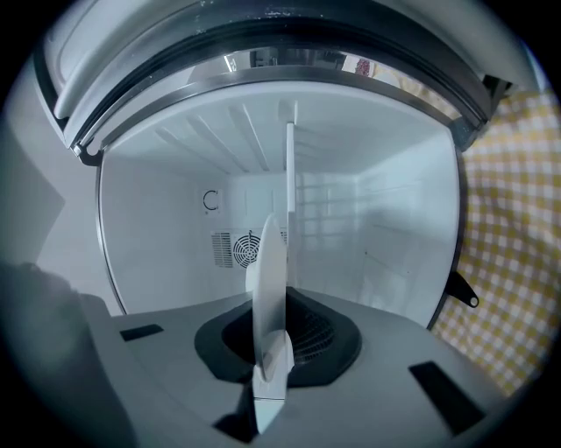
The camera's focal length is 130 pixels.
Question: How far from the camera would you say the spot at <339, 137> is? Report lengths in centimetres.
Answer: about 12.4 cm

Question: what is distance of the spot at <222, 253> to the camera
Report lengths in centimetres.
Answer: about 29.5 cm

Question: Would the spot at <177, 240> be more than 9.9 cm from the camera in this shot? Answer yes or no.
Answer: yes

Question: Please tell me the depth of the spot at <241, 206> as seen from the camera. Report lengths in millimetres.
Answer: about 279 mm

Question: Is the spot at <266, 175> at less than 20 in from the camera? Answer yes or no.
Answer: yes

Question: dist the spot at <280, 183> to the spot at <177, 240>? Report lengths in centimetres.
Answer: about 24.0 cm

